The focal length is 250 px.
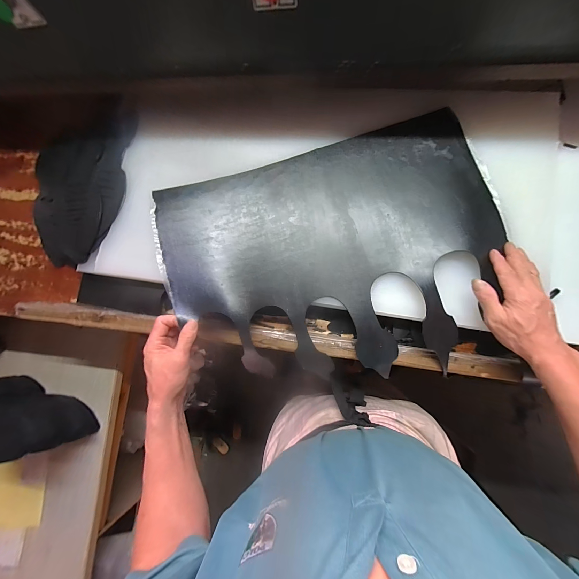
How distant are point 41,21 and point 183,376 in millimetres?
606

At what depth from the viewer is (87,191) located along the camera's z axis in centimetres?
50.2

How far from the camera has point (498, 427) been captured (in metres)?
1.214

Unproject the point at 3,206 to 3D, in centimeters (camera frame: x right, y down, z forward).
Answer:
(-66.8, -19.3, 58.3)

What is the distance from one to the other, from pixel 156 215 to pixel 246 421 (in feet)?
3.983

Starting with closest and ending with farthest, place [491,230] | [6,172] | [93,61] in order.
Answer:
[491,230]
[93,61]
[6,172]

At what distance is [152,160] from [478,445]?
1.795 m

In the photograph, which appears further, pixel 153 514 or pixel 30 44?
pixel 30 44

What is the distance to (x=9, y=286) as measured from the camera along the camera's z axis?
556 millimetres

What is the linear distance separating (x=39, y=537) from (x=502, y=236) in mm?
1256

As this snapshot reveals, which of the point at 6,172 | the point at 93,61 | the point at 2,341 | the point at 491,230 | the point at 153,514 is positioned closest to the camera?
the point at 153,514

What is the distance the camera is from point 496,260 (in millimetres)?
382

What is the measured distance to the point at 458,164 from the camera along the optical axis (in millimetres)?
434

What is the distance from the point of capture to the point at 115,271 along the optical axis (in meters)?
0.493

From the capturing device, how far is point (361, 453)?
0.310 metres

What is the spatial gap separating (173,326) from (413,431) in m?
0.439

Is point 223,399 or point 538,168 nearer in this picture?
point 538,168

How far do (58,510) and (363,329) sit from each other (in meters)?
0.911

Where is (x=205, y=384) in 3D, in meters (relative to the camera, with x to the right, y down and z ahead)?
(-0.433, 0.491, 1.288)

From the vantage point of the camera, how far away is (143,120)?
53.3cm

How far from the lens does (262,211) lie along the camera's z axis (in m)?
0.463

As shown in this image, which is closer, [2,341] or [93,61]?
[93,61]

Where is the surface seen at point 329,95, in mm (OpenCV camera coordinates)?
(71, -341, 438)
